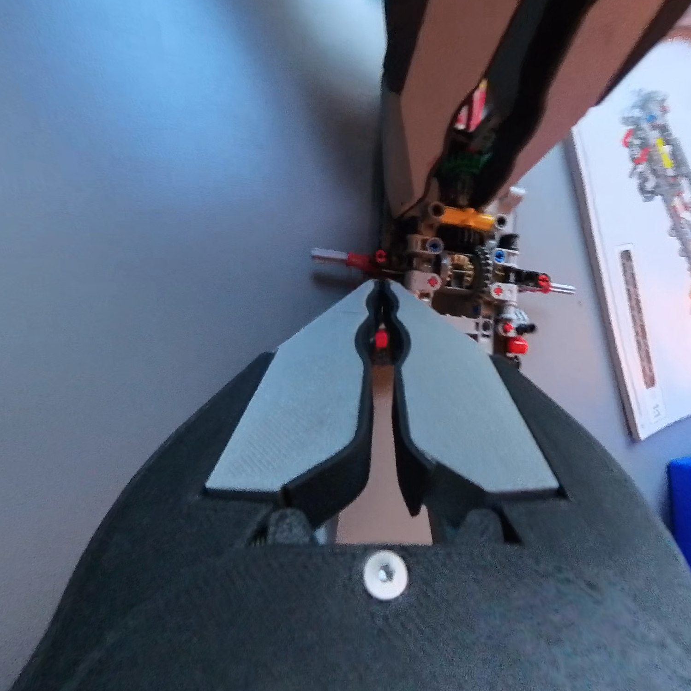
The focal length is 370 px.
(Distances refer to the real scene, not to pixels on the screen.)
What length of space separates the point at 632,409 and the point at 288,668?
0.24 m

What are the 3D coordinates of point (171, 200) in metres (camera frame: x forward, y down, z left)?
(0.155, -0.060, 0.069)

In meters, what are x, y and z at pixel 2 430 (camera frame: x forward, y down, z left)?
(0.146, 0.028, 0.117)

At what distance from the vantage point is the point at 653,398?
21.5 cm

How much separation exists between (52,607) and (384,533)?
0.12 meters

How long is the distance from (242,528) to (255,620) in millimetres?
15

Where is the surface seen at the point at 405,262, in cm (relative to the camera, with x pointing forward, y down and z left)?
(15.8, -3.7, -2.8)

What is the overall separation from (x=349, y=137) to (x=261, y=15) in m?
0.06

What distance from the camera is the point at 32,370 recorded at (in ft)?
0.48

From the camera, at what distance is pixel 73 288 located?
14.9 centimetres

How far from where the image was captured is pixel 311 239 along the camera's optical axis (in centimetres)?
16.9

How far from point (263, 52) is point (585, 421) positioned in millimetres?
253

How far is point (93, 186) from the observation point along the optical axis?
0.490 ft

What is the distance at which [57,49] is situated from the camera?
0.14m

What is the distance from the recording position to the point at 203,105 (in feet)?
0.52

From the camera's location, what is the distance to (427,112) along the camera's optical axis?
0.11 meters

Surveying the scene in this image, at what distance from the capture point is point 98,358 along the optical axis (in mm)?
152
